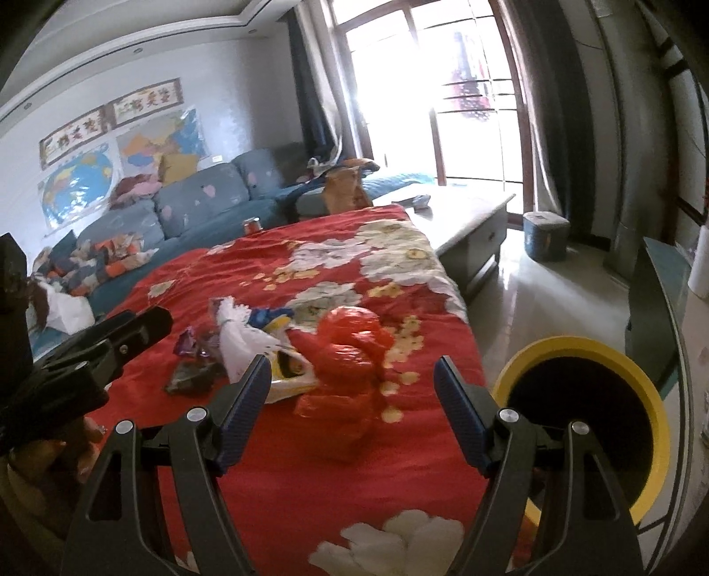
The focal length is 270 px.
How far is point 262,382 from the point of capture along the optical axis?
10.5 centimetres

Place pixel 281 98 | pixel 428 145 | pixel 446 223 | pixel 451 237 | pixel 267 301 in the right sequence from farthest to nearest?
pixel 281 98 → pixel 428 145 → pixel 446 223 → pixel 451 237 → pixel 267 301

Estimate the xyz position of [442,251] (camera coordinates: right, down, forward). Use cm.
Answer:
(28.2, -12.3, 81.5)

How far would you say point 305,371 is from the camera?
25.4 cm

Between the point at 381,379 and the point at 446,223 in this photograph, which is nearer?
the point at 381,379

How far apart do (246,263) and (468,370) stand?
0.507m

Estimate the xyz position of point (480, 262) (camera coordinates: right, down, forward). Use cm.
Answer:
(57.9, -12.8, 113.0)

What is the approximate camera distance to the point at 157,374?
28.9 cm

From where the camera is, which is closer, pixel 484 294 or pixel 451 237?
pixel 451 237

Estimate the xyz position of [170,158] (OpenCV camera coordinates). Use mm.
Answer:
(-1888, -1374, 2107)

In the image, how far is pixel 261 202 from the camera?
2218 millimetres

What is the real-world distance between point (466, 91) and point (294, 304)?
7.641 feet

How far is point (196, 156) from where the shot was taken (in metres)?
2.301

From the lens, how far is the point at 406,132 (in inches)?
87.07

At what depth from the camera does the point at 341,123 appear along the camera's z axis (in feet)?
7.733

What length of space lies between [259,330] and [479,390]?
207 mm

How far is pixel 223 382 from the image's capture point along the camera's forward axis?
0.264m

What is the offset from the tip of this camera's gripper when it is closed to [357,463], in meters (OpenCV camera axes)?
(0.002, 0.087, 0.038)

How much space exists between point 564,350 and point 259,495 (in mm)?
365

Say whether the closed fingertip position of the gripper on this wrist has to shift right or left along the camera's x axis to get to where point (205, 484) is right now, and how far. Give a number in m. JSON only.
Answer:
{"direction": "left", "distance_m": 0.037}

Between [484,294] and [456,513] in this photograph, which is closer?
[456,513]

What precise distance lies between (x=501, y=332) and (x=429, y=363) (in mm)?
946

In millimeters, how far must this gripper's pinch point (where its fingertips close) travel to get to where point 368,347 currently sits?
99

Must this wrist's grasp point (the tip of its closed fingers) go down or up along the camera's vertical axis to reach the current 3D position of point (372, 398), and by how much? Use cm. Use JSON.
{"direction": "down", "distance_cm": 4.8}

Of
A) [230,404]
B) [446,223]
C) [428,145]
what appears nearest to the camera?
[230,404]

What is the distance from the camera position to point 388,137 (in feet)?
7.777

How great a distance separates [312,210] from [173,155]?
69.87 inches
